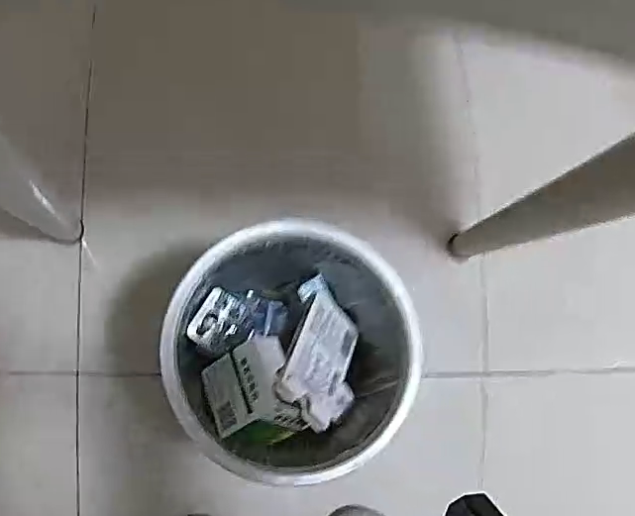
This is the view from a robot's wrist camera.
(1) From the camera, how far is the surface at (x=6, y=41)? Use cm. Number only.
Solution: 77.4
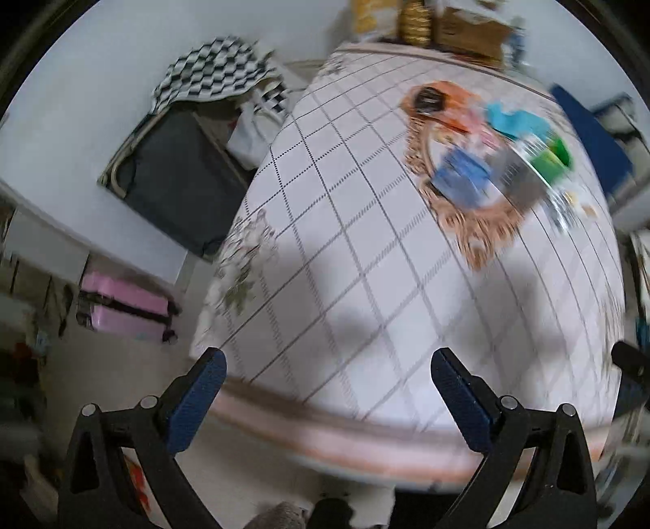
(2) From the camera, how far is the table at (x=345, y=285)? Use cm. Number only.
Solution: 27.0
